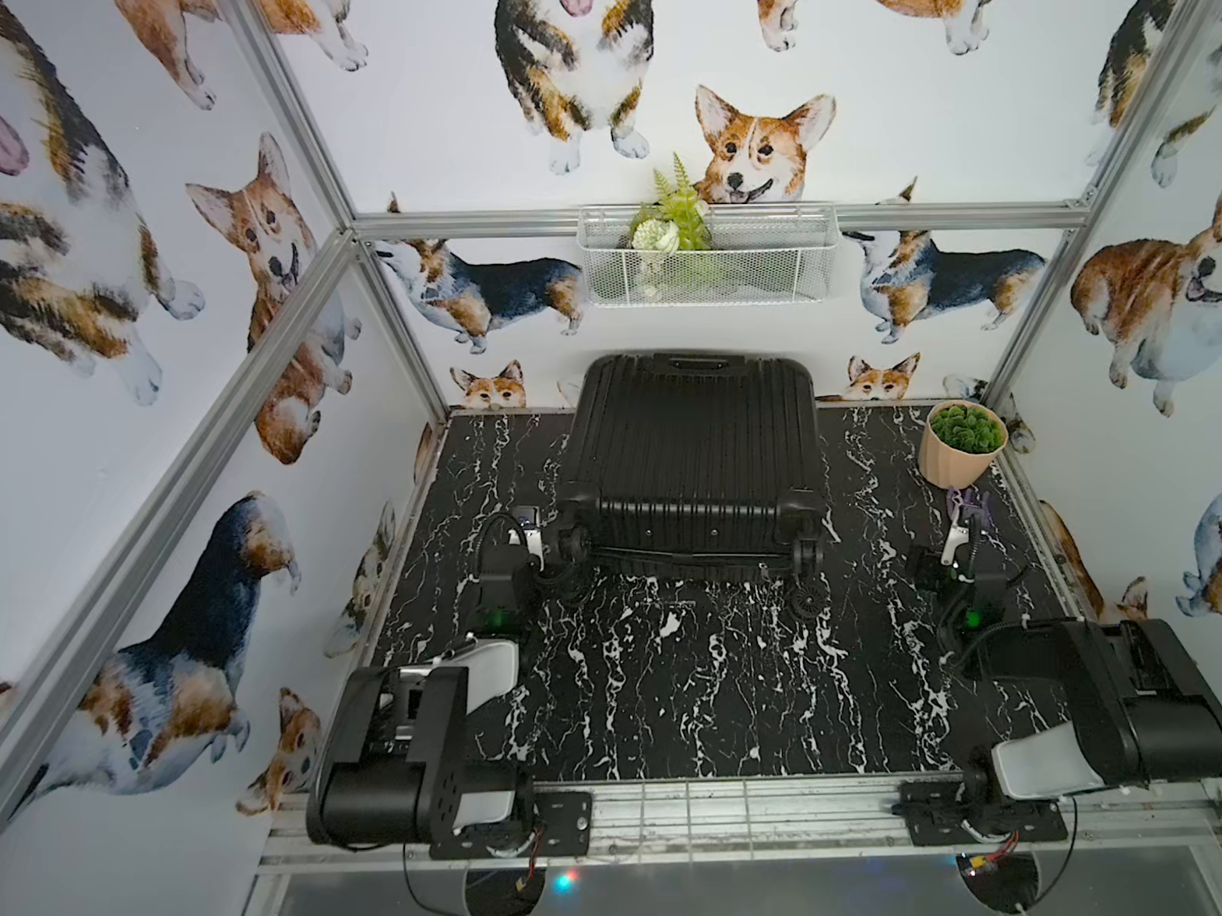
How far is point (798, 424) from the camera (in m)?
0.922
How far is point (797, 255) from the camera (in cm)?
86.7
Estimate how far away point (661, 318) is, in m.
1.129
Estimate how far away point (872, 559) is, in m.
1.008
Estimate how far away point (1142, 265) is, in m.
0.877
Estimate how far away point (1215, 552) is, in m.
0.759
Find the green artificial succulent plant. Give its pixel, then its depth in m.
(967, 428), 1.047 m
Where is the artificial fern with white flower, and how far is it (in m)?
(657, 237), 0.844 m
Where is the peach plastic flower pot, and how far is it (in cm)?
(947, 467), 103.9 cm
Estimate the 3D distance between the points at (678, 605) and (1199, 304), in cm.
85.5
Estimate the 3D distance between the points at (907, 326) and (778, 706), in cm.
75.2
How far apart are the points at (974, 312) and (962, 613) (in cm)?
64.5
